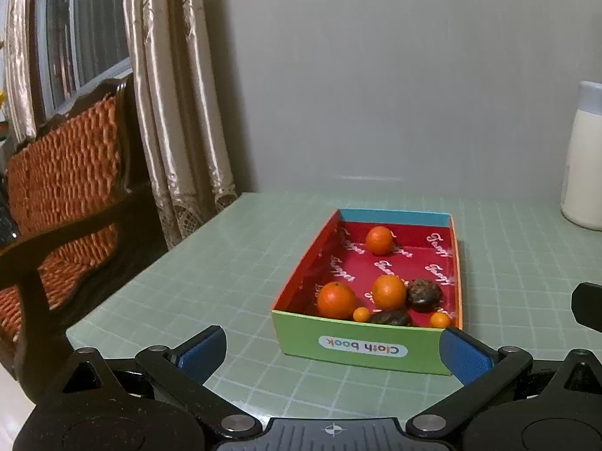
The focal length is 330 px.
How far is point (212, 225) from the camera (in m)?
0.623
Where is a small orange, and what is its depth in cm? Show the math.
Location: (388, 290)
Endpoints: (371, 292), (405, 292)
Apparent size = 405 − 371 = 34 px
Real size ≈ 3.6 cm
Depth = focal length × real size / apparent size = 330 × 3.6 / 34 = 34.9 cm
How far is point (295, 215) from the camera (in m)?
0.624
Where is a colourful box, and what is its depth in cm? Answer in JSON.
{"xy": [425, 251], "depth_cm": 46.3}
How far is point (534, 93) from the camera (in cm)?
50.5
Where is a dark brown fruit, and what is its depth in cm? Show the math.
Location: (425, 294)
Endpoints: (423, 312), (425, 279)
Apparent size = √((425 − 423)² + (312 − 279)²) = 33 px
Real size ≈ 3.7 cm
Depth = focal length × real size / apparent size = 330 × 3.7 / 33 = 37.0 cm
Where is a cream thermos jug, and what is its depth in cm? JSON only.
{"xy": [599, 141], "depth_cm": 39.3}
